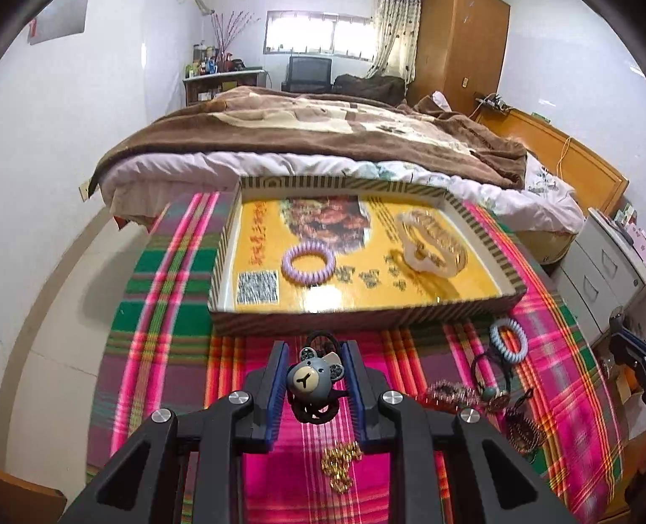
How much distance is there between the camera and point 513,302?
0.233 metres

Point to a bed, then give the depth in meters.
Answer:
[320, 129], 0.837 meters

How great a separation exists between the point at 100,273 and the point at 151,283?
1014mm

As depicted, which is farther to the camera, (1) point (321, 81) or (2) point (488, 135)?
(1) point (321, 81)

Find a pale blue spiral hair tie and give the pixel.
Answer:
[508, 339]

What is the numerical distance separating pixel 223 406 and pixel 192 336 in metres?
0.143

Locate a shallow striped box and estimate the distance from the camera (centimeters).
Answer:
(361, 316), 19.5 centimeters

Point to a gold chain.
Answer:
[339, 466]

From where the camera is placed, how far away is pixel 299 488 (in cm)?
11.6

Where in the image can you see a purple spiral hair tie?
(308, 262)

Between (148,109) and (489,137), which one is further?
(148,109)

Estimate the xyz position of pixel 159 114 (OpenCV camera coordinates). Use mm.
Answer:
(-1274, -1206, 1511)

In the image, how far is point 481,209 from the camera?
43.7 centimetres

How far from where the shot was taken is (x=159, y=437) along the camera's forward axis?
0.165ft

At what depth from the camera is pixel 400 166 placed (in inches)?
25.89

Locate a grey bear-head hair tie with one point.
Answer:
(313, 375)

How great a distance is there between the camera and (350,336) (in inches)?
8.16

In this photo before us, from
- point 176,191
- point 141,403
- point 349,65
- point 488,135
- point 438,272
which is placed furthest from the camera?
point 349,65

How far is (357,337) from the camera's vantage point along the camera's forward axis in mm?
208

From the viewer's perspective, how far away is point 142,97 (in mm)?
1211

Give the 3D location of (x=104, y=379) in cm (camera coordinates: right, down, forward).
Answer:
(-18.3, 9.4, 14.1)

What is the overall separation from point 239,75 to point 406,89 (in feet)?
5.500

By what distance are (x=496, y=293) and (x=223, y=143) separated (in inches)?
26.98
